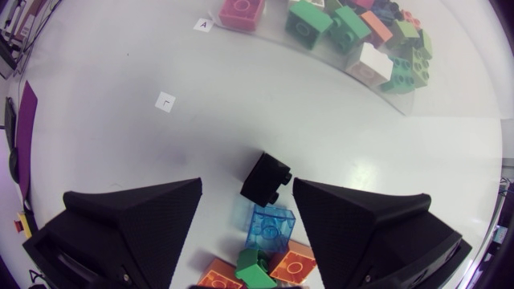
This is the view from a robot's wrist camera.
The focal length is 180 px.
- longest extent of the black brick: 0.031 meters
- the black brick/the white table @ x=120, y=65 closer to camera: the black brick
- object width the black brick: 0.020 meters
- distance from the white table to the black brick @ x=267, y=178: 0.193 meters
